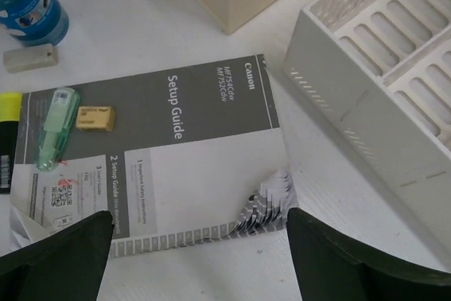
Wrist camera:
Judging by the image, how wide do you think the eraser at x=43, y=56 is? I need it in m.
0.023m

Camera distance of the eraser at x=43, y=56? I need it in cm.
33.5cm

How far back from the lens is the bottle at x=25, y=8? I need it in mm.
297mm

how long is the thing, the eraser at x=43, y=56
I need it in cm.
5.8cm

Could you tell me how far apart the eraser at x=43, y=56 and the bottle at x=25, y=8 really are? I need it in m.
0.049m

